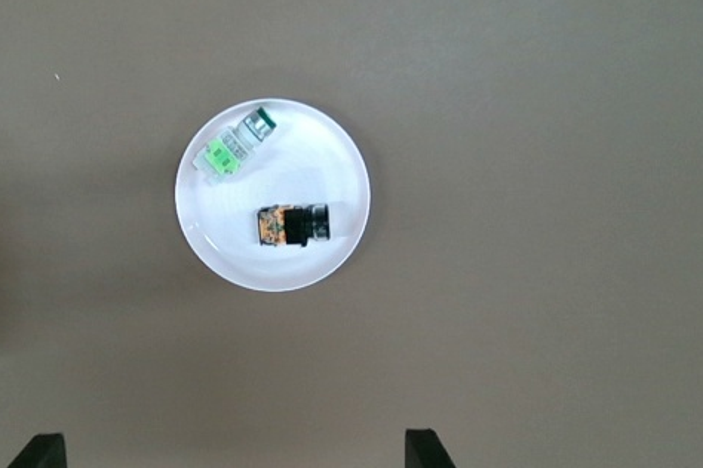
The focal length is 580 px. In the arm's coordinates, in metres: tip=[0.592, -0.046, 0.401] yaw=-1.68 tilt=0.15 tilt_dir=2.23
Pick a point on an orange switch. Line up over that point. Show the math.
Orange switch: at (294, 225)
Where the gripper would land: (302, 206)
Gap right in the image ≈ -0.006 m
Gap up in the image ≈ -0.016 m
Image right, in the arm's axes = (cos(yaw), sin(yaw)) = (cos(-1.68), sin(-1.68)) = (-0.109, -0.994)
Image up, in the arm's axes = (-sin(yaw), cos(yaw)) = (0.994, -0.109)
Move = gap right × image right + gap up × image up = -0.006 × (-0.109, -0.994) + (-0.016) × (0.994, -0.109) = (-0.015, 0.008) m
New position = tip + move = (0.592, -0.046) + (-0.015, 0.008) = (0.577, -0.038) m
Distance to move = √((-0.015)² + 0.008²) = 0.017 m
Lined up to begin with (within 0.02 m)? 0.017 < 0.02, so yes
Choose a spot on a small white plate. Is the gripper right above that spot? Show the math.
Small white plate: at (239, 255)
Where the gripper would land: (302, 206)
Gap right in the image ≈ -0.063 m
Gap up in the image ≈ -0.052 m
Image right, in the arm's axes = (cos(yaw), sin(yaw)) = (cos(-1.68), sin(-1.68)) = (-0.109, -0.994)
Image up, in the arm's axes = (-sin(yaw), cos(yaw)) = (0.994, -0.109)
Move = gap right × image right + gap up × image up = -0.063 × (-0.109, -0.994) + (-0.052) × (0.994, -0.109) = (-0.045, 0.068) m
New position = tip + move = (0.592, -0.046) + (-0.045, 0.068) = (0.547, 0.022) m
Distance to move = √((-0.045)² + 0.068²) = 0.082 m
Lined up (within 0.02 m)? 0.082 ≥ 0.02, so no
